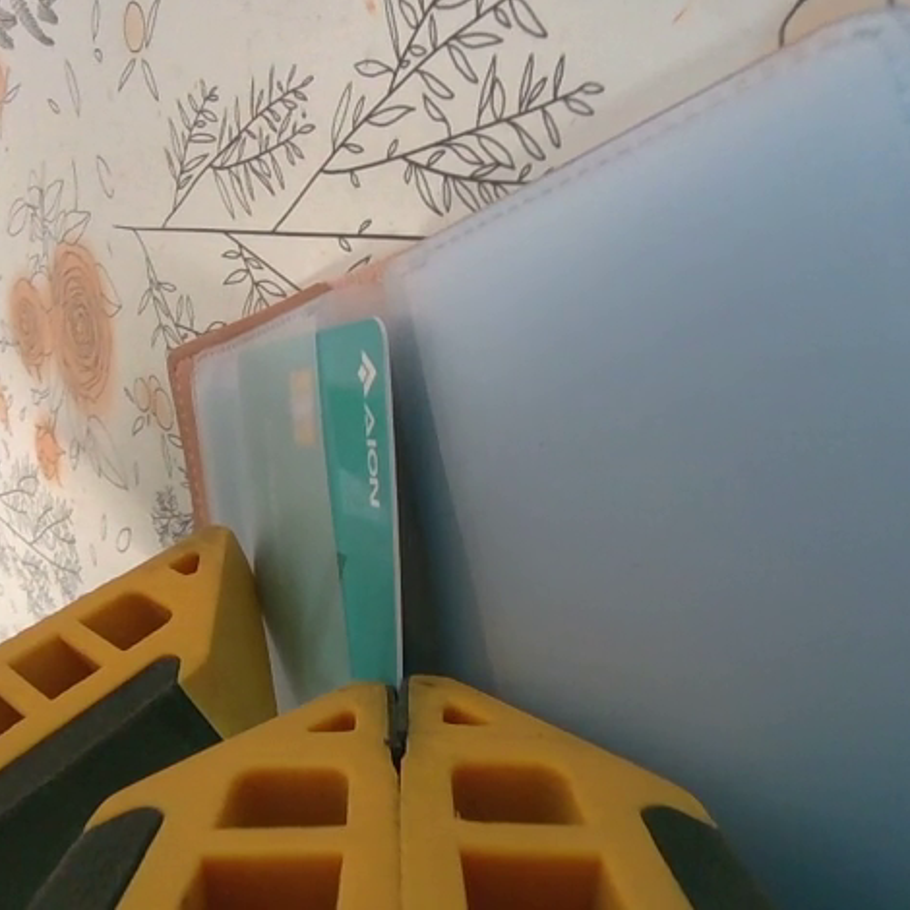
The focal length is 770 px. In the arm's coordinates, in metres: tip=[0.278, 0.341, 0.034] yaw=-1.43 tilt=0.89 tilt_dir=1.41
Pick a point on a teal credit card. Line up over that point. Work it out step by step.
Teal credit card: pixel (361, 485)
Spot straight below the gripper: (478, 682)
Gap right in the image ≈ -0.012 m
Gap up in the image ≈ 0.027 m
Image right, in the arm's axes = (cos(yaw), sin(yaw)) = (cos(-1.43), sin(-1.43)) = (0.140, -0.990)
Image up, in the arm's axes = (-sin(yaw), cos(yaw)) = (0.990, 0.140)
Move = gap right × image right + gap up × image up = -0.012 × (0.140, -0.990) + 0.027 × (0.990, 0.140) = (0.025, 0.016) m
Target = tip + move = (0.278, 0.341) + (0.025, 0.016) = (0.303, 0.357) m
Length of the move = √(0.025² + 0.016²) = 0.030 m
Lined up to begin with (within 0.02 m)? 0.030 ≥ 0.02, so no
